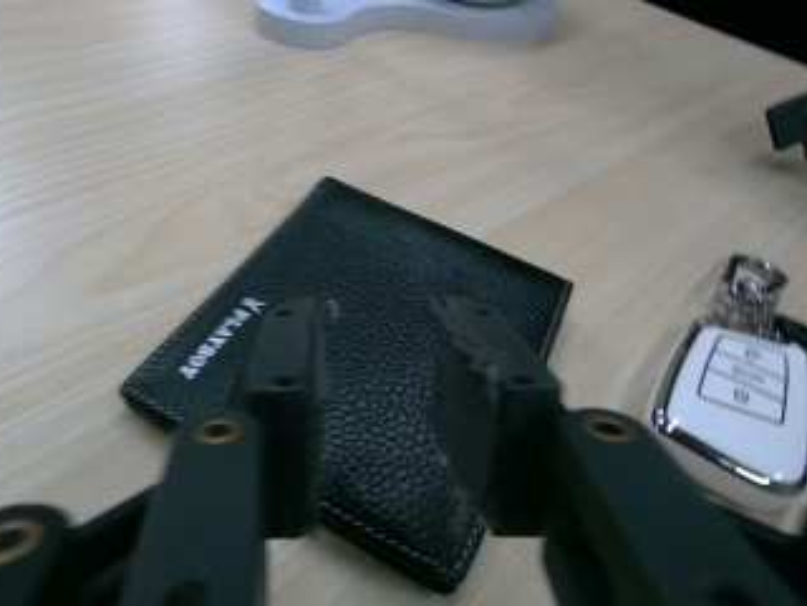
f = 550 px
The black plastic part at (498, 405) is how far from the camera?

9.2 cm.

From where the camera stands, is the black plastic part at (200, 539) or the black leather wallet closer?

The black plastic part.

